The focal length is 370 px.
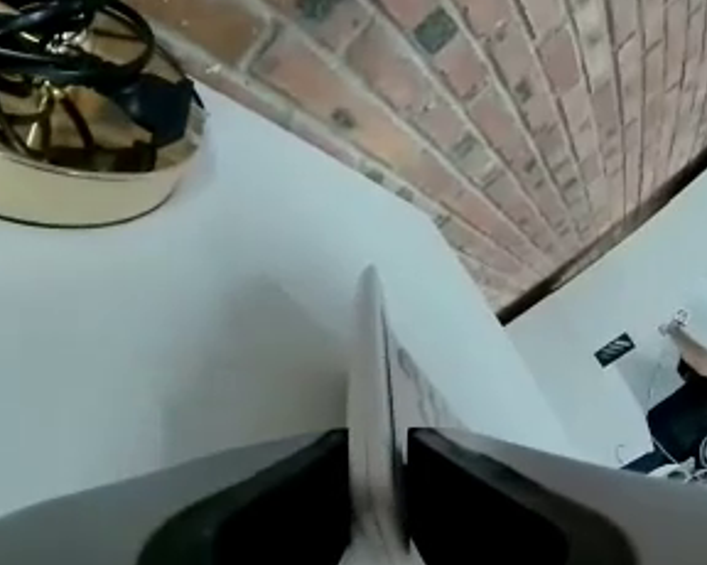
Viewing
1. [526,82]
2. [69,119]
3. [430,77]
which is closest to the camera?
[69,119]

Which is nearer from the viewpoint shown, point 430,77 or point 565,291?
point 430,77

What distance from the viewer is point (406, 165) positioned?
1.518 feet

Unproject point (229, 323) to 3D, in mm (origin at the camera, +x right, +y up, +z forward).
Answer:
(-54, -18, 158)

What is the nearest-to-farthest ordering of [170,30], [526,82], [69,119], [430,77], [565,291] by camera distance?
[69,119], [170,30], [430,77], [526,82], [565,291]

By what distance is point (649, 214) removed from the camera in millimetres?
1058

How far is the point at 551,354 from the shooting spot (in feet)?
3.680

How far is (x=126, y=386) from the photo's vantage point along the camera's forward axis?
108 mm

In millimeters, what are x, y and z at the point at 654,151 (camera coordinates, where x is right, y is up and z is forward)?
(760, 319, 730)

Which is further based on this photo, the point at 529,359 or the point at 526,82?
the point at 529,359

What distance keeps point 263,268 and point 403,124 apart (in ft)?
0.941

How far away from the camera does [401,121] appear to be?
0.394m

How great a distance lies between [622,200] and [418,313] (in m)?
0.991

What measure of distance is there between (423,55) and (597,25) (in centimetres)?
26.7

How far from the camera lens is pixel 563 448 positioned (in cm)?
36.6

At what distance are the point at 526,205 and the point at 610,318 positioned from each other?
632 millimetres

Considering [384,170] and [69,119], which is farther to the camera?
[384,170]

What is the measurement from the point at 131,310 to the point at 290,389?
73 millimetres

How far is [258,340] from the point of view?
0.541 feet

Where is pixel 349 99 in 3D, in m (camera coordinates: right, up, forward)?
(-0.005, 0.184, 0.344)

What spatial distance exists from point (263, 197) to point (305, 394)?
13.7cm

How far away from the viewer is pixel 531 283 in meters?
1.202

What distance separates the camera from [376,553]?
9.2cm
